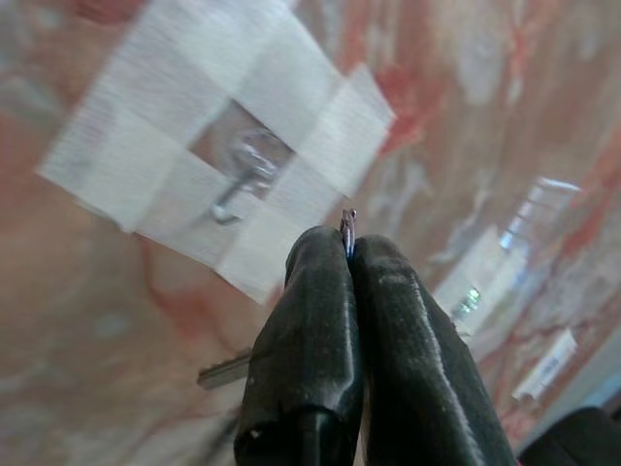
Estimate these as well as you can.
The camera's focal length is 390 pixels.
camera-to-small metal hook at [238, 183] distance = 15 cm.
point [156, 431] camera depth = 18 cm.
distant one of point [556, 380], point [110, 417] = Point [556, 380].
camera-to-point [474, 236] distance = 25 cm.
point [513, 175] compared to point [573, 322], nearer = Point [513, 175].
